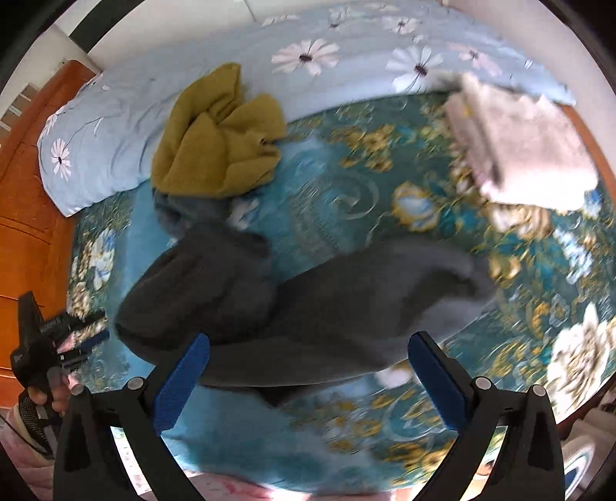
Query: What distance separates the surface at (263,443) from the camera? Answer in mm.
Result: 316 millimeters
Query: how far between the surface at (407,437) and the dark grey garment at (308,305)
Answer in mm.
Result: 262 millimeters
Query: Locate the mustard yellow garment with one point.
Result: (220,143)
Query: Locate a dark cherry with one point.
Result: not found
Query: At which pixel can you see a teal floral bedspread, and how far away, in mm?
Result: (385,185), 366 millimeters
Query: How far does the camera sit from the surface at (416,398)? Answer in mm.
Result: 278 millimeters
